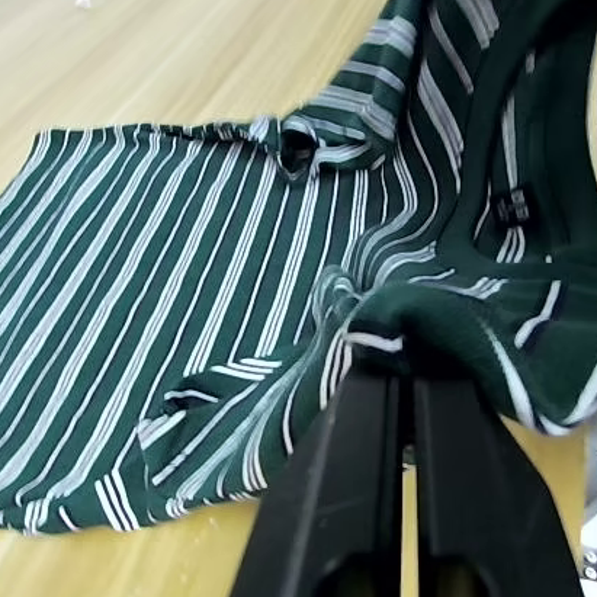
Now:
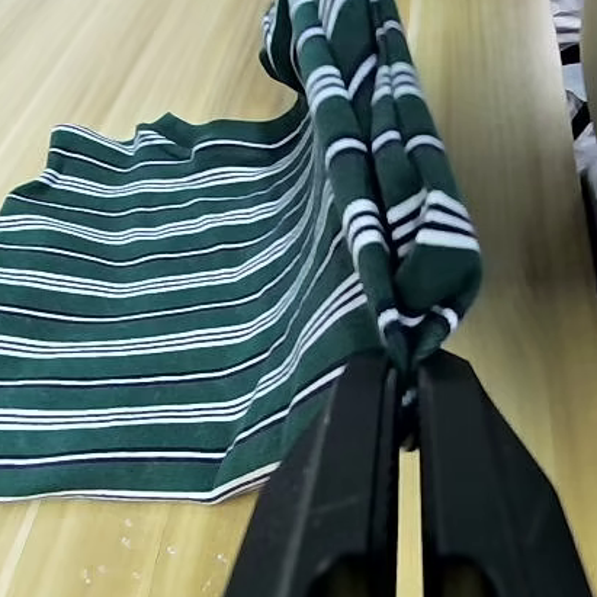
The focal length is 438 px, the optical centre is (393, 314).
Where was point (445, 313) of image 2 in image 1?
moved
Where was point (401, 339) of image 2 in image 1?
moved
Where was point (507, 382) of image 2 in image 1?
hidden
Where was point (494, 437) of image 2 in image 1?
on the gripper
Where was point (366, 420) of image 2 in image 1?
on the gripper
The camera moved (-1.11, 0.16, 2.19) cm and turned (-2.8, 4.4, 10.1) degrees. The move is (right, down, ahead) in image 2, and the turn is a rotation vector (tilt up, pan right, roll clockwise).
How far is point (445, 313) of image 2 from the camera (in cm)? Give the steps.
Match in image 1: it moved, so can't triangulate
Depth: about 8.5 cm
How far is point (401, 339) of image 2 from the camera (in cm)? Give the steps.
Match in image 1: it moved, so can't triangulate
Depth: about 8.2 cm
